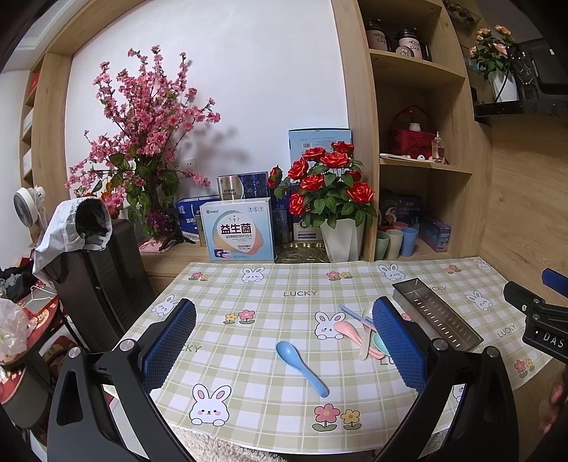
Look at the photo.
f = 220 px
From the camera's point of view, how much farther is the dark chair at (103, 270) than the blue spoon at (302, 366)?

8.1 inches

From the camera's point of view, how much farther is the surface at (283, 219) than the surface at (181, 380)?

24.1 inches

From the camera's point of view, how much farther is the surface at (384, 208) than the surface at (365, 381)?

21.4 inches

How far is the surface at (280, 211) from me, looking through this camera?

36.3 inches

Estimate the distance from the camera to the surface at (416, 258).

29.8 inches

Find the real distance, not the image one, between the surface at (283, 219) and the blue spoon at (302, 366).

26.2 inches

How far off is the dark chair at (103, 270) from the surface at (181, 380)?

19.7 inches

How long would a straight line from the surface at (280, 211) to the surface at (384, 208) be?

17.7 inches

